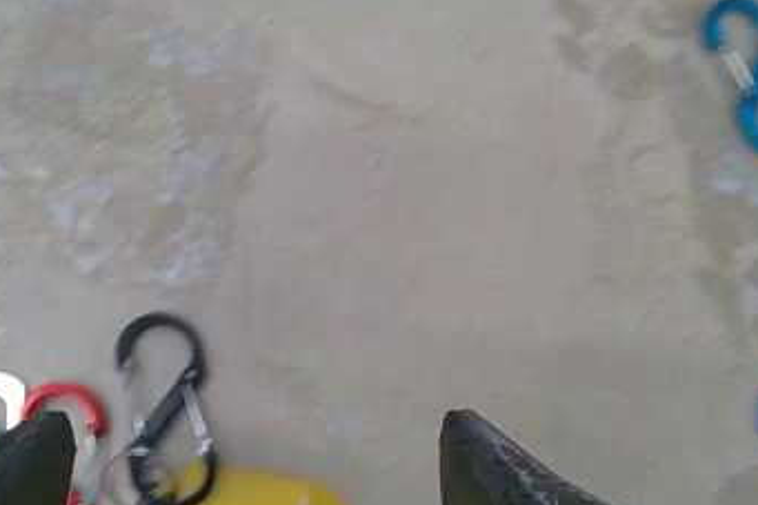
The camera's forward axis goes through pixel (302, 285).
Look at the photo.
In centimetres, what are the coordinates of the red hook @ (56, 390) in a camera-aligned frame (x right, y down, z forward) whose origin is the gripper's fingertip point?
=> -5.4, 0.2, 7.2
